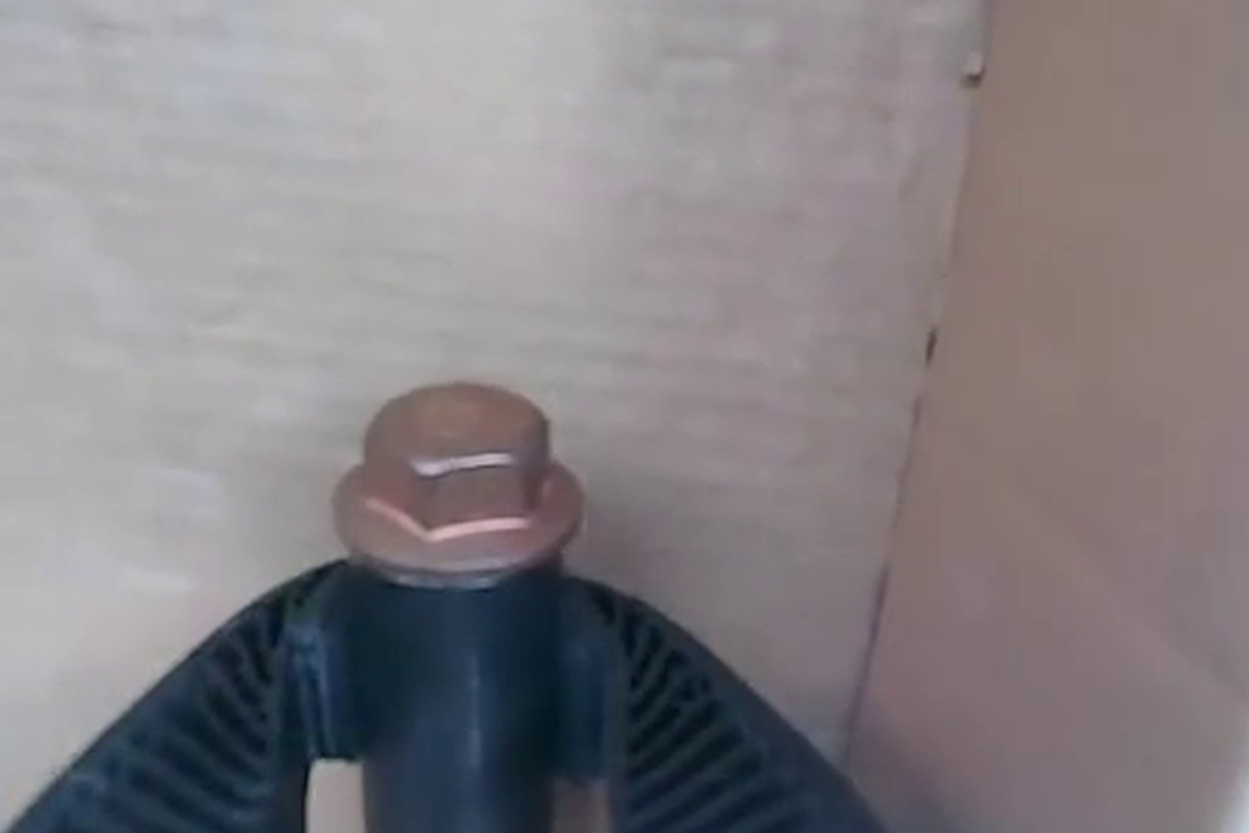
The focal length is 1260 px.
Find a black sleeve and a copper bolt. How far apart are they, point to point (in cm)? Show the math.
Black sleeve: at (455, 751), depth: about 11.0 cm
Copper bolt: at (455, 491), depth: about 10.4 cm
Offset in the image plane: about 2.3 cm
Depth offset = 11.0 - 10.4 = 0.6 cm
Straight-line distance = sqrt(offset in the image plane^2 + depth offset^2) = sqrt(2.3^2 + 0.6^2) = 2.4 cm
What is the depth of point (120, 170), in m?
0.13
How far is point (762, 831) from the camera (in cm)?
9.0
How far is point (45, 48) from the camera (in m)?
0.13
